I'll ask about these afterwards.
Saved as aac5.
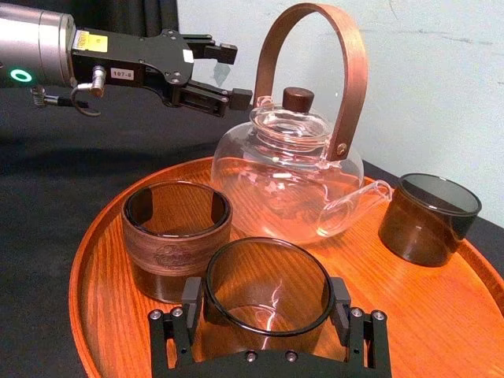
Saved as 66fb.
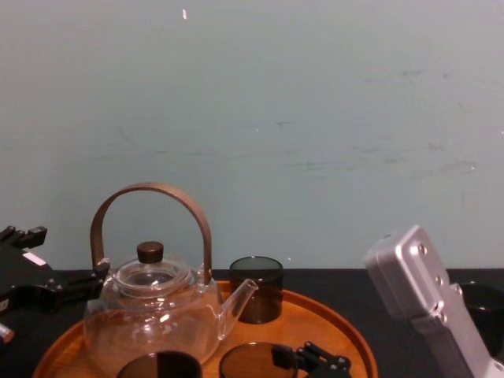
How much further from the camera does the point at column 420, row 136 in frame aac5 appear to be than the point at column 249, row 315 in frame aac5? around 0.222 m
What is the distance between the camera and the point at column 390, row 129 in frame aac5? around 0.449 m
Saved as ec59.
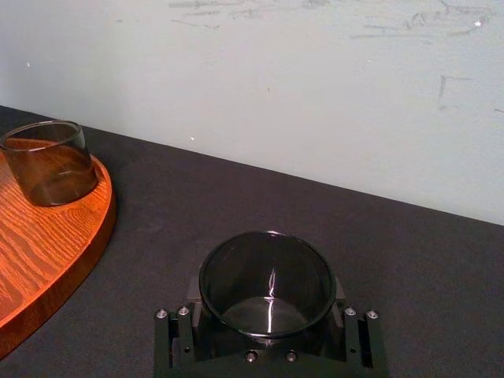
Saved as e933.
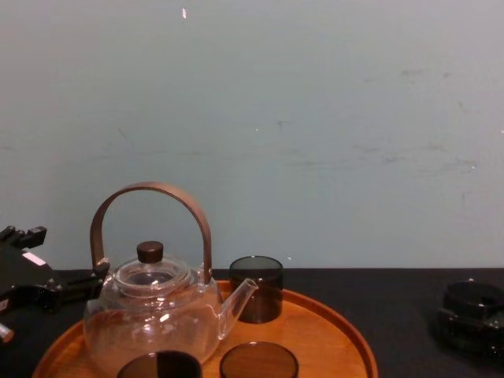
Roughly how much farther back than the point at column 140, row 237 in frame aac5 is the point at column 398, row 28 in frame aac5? around 0.226 m
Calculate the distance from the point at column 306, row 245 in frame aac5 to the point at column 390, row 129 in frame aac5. around 0.266 m
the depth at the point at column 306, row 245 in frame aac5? around 0.280 m
